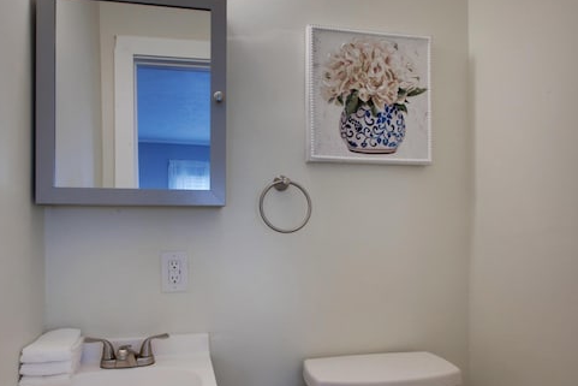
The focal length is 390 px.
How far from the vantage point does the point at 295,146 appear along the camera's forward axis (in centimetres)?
131

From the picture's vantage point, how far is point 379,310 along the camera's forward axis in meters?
1.38

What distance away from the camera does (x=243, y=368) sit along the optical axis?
123 centimetres

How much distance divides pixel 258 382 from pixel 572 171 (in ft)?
3.55

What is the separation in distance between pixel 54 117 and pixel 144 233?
0.41 m

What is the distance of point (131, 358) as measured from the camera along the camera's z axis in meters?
1.08

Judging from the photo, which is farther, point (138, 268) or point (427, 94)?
point (427, 94)

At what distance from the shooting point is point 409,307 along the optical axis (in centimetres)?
141

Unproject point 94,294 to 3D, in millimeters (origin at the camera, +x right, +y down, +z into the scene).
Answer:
(-585, 304, 1127)

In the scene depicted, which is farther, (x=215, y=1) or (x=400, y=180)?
(x=400, y=180)

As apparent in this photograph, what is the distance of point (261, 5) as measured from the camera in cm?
130

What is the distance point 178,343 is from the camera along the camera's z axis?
46.0 inches

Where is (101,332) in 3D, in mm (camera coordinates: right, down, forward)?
(-565, 420, 1129)

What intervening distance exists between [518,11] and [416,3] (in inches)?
12.8

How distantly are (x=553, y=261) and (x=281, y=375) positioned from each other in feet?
2.83

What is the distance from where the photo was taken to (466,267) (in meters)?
1.48

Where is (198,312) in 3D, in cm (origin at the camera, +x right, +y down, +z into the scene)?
(-28, 37, 120)

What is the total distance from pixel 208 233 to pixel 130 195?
0.89 feet

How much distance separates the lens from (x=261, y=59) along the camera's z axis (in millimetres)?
1297

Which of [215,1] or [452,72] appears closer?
[215,1]

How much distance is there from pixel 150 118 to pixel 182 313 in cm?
60
